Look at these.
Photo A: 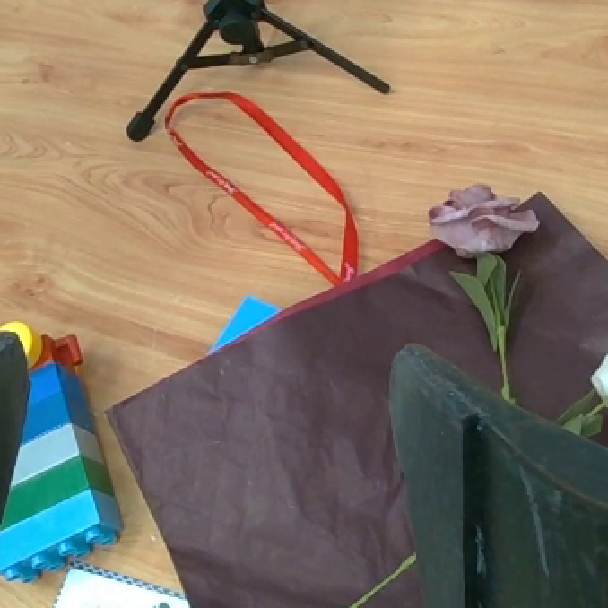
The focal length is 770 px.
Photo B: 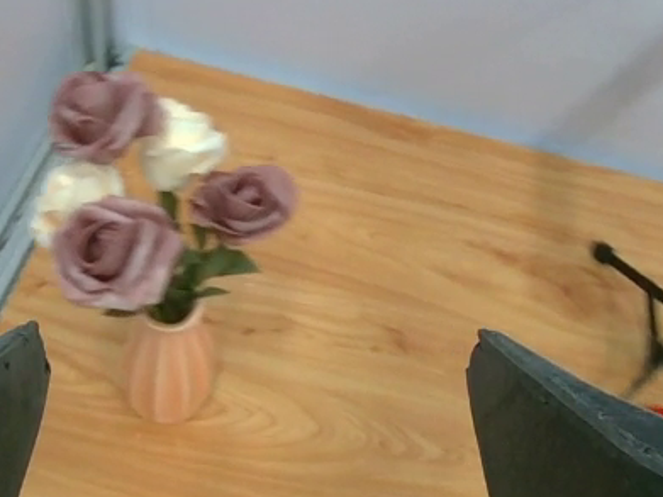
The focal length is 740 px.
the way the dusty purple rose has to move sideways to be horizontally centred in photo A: left.
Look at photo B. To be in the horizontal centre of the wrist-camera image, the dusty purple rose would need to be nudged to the right.
